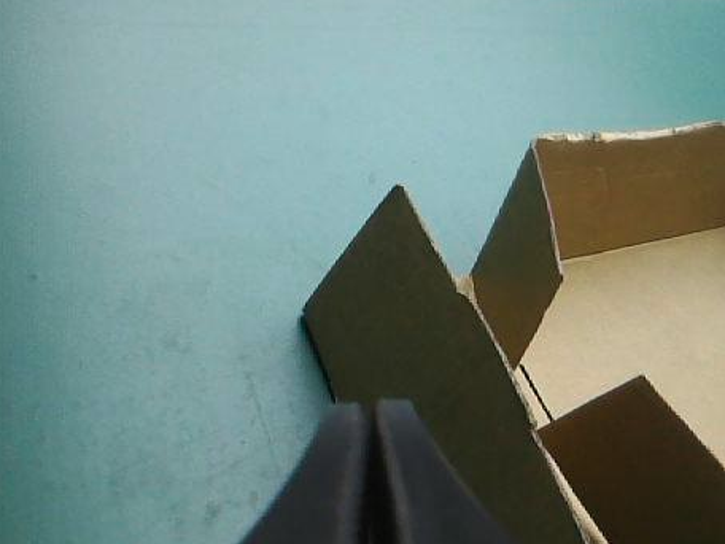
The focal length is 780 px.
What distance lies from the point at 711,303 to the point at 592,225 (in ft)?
0.339

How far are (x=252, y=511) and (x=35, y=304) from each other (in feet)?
0.471

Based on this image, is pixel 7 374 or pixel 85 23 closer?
pixel 7 374

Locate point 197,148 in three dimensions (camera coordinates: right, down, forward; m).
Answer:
(-0.097, -0.073, 0.463)

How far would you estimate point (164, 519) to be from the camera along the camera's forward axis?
33.7 centimetres

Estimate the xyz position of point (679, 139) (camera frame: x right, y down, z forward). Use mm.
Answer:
(159, -67, 394)

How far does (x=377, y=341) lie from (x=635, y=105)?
36.1 cm

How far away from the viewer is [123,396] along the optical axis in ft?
1.194

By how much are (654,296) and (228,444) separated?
0.270m

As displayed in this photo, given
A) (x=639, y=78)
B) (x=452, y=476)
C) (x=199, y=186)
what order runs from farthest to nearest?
(x=639, y=78) → (x=199, y=186) → (x=452, y=476)

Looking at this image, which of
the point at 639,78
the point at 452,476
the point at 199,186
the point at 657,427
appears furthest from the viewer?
the point at 639,78

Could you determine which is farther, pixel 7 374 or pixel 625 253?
pixel 625 253

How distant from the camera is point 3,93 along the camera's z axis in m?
0.450

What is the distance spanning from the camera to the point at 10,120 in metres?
0.440

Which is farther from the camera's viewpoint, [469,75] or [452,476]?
[469,75]

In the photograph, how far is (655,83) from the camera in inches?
24.55

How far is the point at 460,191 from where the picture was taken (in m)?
0.497

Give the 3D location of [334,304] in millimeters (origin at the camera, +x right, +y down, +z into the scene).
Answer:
(-13, 16, 375)

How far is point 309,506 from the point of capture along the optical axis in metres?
0.087

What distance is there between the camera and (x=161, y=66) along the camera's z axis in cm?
49.6

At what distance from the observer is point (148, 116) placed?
46.9cm

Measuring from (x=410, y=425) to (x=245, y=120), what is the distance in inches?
15.94
